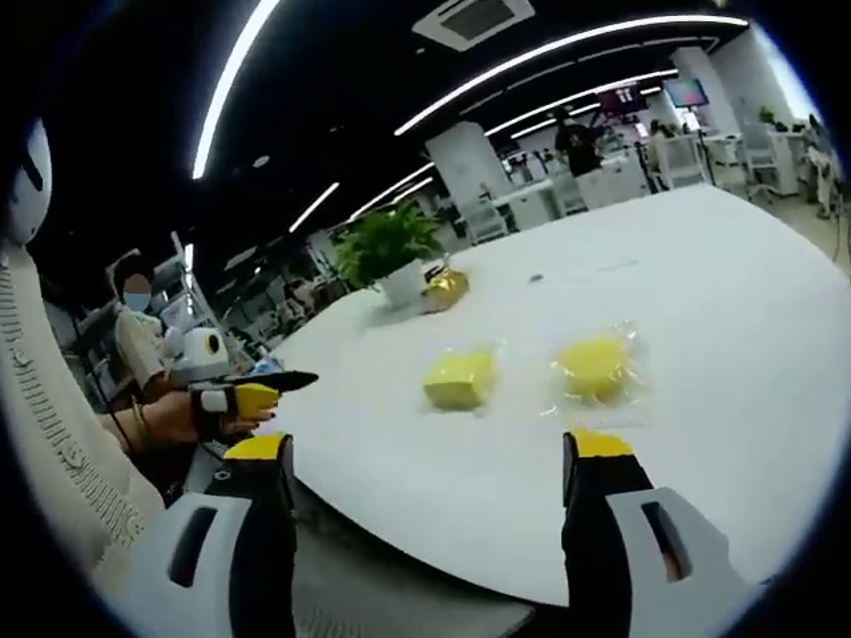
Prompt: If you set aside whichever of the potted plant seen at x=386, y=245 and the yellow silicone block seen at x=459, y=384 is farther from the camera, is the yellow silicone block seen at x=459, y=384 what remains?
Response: yes

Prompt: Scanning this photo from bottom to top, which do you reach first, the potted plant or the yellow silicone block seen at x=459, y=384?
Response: the yellow silicone block

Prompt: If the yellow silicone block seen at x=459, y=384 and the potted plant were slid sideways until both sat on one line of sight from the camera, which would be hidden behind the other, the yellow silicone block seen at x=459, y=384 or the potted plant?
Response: the potted plant

